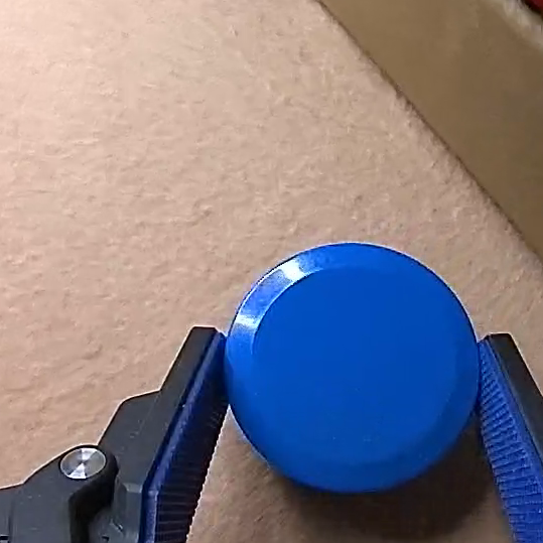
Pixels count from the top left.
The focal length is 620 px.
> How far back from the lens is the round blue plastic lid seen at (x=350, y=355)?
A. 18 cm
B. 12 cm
B
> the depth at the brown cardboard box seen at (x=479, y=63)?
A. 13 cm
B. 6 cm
A
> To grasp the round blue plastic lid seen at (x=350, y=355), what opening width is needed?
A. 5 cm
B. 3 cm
A
